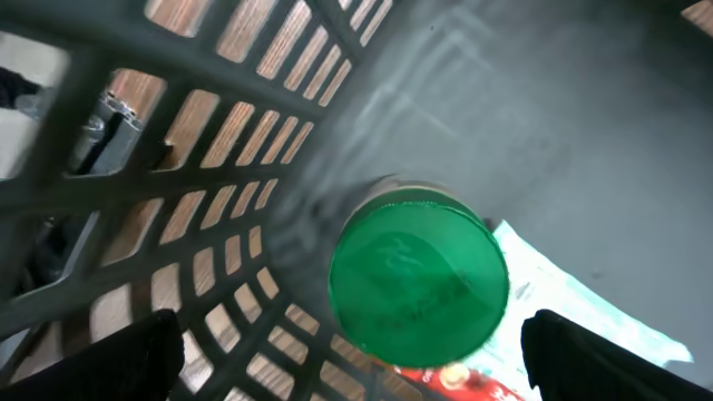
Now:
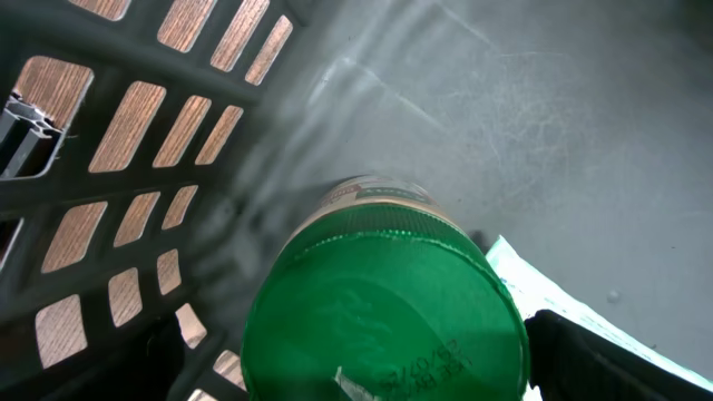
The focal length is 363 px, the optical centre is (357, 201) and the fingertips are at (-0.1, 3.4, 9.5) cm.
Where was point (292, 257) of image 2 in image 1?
[361, 217]
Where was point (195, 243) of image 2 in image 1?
[271, 224]
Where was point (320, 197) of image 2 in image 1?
[366, 189]
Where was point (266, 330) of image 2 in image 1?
[344, 263]
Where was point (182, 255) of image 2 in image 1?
[261, 232]
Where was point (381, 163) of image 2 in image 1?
[412, 165]
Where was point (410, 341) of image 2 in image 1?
[434, 271]
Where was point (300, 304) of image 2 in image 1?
[366, 247]
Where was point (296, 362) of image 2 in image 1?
[362, 285]
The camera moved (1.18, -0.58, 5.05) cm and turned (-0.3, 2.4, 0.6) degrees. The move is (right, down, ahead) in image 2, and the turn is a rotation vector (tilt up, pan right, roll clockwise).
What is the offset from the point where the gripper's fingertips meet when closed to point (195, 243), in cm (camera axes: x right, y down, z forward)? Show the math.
In image 1: (271, 224)
Lens distortion: small
Corrected for the turn = (271, 224) rotated by (0.3, -2.4, -0.6) degrees = (255, 223)
Disparity in x = 255 - 195 = 60 px
Pixels from centre = 255 - 357 = -102 px
Depth = (focal length * move right - pixels from centre * move ahead) / disparity = (363 * 1.18 - (-102) * 5.05) / 60 = (428.34 - (-515.1)) / 60 = 943.44 / 60 = 15.7 cm
Right of the camera = (x - centre x) * depth / focal length = (195 - 357) * 15.7 / 363 = -7.0 cm
Down from the camera = (y - centre y) * depth / focal length = (243 - 201) * 15.7 / 363 = 1.8 cm
From the fingertips = (right, down, depth) - fingertips = (-7.0, 1.8, 15.7) - (-0.1, 3.4, 9.5) = (-6.9, -1.6, 6.2) cm
Would closing now pinch that exact spot? no
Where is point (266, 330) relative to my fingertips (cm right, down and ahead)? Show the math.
In image 1: (344, 263)
Lens distortion: small
Corrected for the turn = (344, 263) rotated by (0.3, -2.4, -0.6) degrees = (329, 261)
Disparity in y = 261 - 330 = -69 px
Pixels from centre = 261 - 201 = 60 px
Depth = (focal length * move down - pixels from centre * move ahead) / disparity = (363 * (-0.58) - 60 * 5.05) / (-69) = (-210.54 - 303) / (-69) = -513.54 / (-69) = 7.4 cm
Right of the camera = (x - centre x) * depth / focal length = (266 - 357) * 7.4 / 363 = -1.9 cm
Down from the camera = (y - centre y) * depth / focal length = (330 - 201) * 7.4 / 363 = 2.6 cm
From the fingertips = (right, down, depth) - fingertips = (-1.9, 2.6, 7.4) - (-0.1, 3.4, 9.5) = (-1.8, -0.8, -2.1) cm
Would closing now pinch that exact spot? maybe
